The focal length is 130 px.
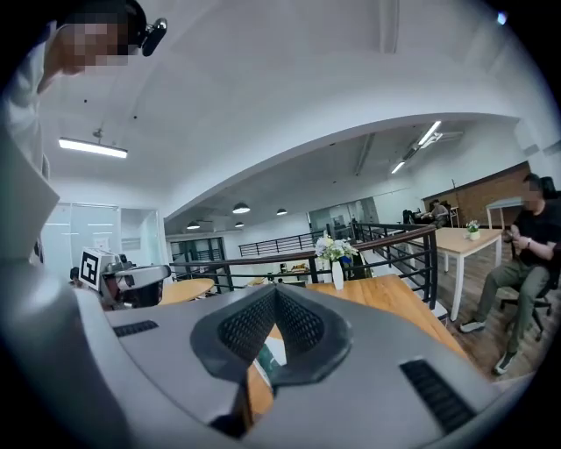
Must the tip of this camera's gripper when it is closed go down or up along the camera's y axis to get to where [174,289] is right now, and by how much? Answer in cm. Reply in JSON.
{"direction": "down", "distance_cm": 85.8}

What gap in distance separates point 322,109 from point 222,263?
8.204ft

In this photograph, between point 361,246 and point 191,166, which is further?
point 191,166

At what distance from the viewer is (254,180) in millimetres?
5164

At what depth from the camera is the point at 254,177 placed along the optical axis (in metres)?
4.961

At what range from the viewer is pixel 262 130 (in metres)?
1.598

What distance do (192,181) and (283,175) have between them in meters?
3.676

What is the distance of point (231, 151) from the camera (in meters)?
1.816

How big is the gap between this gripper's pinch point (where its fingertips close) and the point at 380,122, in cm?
179.0

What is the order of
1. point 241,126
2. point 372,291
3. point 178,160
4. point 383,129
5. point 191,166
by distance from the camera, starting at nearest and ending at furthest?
point 372,291, point 383,129, point 241,126, point 191,166, point 178,160

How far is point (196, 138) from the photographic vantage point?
229.9 cm

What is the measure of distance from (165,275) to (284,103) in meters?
2.168

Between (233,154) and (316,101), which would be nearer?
(316,101)

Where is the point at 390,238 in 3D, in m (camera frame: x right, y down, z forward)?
(1.078, 0.164, 1.044)

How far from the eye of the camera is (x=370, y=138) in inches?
117.73

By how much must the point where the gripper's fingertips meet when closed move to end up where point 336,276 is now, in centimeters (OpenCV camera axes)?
(43.3, 35.6, 77.9)

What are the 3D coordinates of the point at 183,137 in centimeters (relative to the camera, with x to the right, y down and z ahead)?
(-208.9, -185.5, 227.7)

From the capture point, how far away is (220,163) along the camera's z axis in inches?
75.25

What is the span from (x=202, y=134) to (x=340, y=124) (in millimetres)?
2572

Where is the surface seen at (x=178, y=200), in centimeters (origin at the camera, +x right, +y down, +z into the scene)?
(-217.8, -45.1, 248.7)

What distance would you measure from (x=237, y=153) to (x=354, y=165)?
5.205 meters

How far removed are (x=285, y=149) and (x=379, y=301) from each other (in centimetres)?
162.7

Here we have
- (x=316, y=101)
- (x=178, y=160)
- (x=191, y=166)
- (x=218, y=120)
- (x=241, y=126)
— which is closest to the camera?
(x=316, y=101)

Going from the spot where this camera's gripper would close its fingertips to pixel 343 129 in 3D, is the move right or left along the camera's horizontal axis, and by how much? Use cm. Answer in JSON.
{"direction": "right", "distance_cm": 69.4}

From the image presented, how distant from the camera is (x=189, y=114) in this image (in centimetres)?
183.0

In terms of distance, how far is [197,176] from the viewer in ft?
7.153

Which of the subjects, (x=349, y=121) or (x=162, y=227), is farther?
(x=162, y=227)
